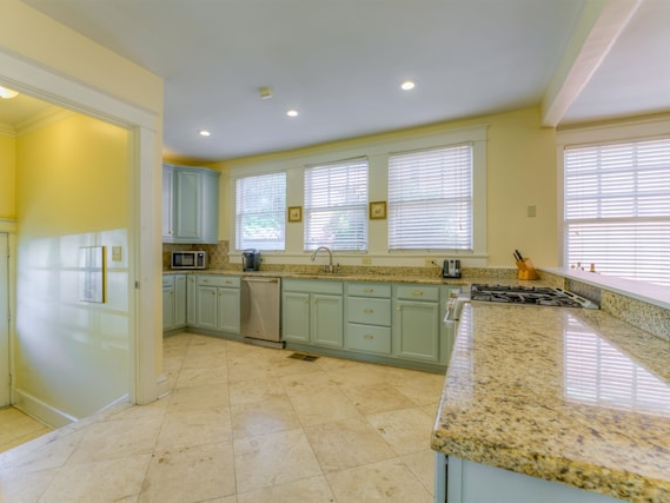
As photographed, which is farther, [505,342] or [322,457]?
[322,457]

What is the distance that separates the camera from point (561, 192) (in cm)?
345

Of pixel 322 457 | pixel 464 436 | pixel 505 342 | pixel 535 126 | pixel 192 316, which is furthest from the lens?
pixel 192 316

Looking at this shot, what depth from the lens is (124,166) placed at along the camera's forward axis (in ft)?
7.96

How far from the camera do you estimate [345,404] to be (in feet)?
8.04

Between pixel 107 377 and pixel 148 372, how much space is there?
1.72ft

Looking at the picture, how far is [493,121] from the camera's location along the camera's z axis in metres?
3.39

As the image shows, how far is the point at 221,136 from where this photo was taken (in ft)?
12.5

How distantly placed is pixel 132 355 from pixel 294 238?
8.14 feet

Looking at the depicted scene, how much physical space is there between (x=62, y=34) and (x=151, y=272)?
5.25 feet

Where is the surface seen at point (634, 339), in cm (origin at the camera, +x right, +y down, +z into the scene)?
(97, 29, 109)

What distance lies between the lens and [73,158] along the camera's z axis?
2.82 meters

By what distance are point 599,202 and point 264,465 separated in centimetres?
393

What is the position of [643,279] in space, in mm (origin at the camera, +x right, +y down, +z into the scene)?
(3010, 278, 3286)

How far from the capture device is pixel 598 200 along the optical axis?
344cm

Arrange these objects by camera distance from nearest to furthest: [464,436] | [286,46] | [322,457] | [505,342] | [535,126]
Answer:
1. [464,436]
2. [505,342]
3. [322,457]
4. [286,46]
5. [535,126]

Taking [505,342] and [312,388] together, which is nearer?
[505,342]

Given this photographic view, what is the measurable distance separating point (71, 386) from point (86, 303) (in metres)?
0.82

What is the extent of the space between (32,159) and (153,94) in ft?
6.31

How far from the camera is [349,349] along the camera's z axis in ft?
11.4

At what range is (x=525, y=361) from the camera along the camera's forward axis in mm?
843

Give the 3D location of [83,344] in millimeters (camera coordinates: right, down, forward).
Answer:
(-2255, 831, 2730)

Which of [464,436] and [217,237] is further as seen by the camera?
[217,237]
